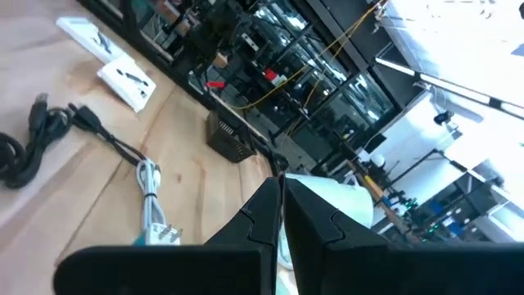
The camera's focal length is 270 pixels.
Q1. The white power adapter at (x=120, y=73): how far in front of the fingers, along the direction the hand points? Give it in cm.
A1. 36.8cm

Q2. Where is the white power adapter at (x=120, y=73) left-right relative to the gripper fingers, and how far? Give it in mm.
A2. 249mm to the left

